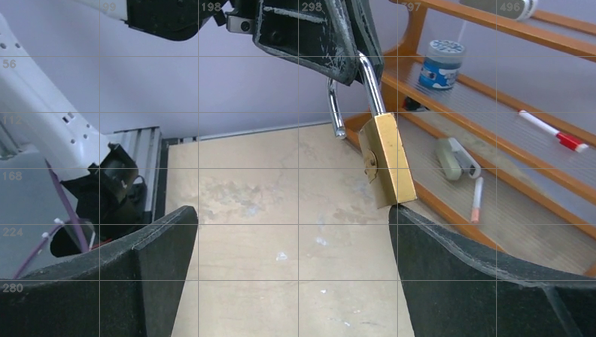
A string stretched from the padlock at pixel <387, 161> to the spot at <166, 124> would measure 0.714 metres.
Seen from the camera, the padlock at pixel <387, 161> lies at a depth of 0.138 metres.
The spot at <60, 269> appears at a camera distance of 0.076 metres.
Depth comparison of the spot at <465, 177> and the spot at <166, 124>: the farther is the spot at <166, 124>.
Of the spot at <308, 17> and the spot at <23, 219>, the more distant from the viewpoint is the spot at <23, 219>.
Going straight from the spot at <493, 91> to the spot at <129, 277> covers 0.656 metres.
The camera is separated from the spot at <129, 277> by 0.088 metres.
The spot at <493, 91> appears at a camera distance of 0.585 metres.
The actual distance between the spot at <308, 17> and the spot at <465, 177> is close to 0.575 metres.
